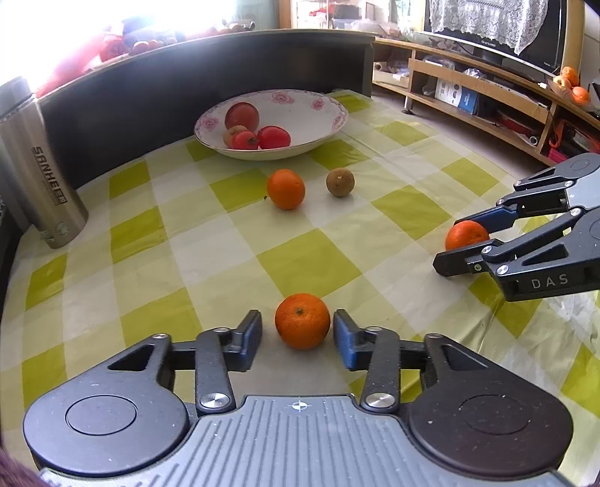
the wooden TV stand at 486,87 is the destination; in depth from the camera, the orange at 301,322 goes farther
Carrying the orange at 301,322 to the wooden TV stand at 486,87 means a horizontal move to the right in the frame.
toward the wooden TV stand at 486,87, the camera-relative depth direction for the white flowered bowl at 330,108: farther
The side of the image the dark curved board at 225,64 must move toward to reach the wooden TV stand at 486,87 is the right.
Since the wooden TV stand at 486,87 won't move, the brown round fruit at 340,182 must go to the right in the image to meet it.
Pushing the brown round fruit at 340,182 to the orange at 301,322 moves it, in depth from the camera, closer
